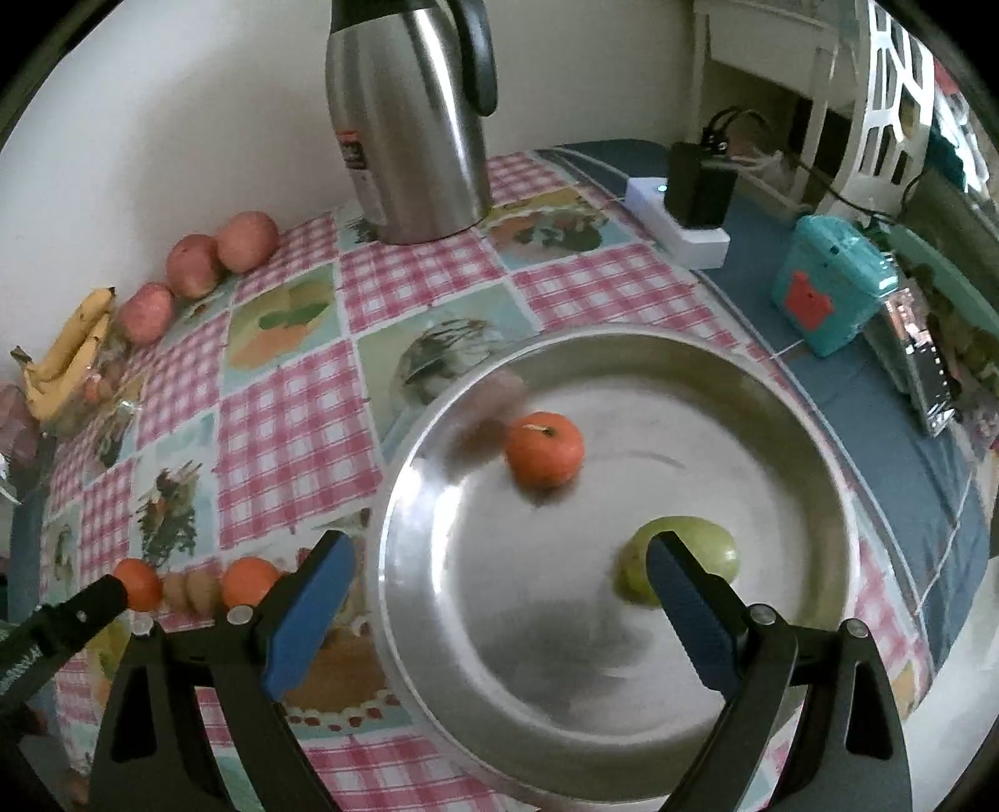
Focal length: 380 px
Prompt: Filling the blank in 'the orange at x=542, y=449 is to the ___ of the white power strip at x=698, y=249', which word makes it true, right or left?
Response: Left

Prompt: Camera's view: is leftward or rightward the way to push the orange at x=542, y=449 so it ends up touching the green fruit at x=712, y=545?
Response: Rightward

